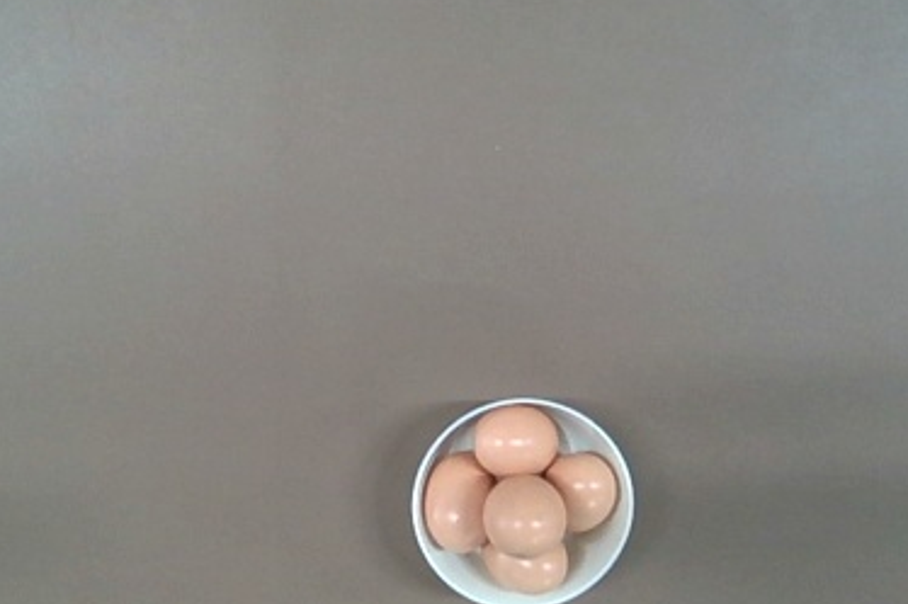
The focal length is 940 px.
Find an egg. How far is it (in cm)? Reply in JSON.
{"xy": [515, 437], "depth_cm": 49.7}
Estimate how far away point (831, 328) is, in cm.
53.4
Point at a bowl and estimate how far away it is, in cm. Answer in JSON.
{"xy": [591, 554], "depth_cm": 51.6}
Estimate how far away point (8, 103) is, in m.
0.522
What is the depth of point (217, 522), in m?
0.555
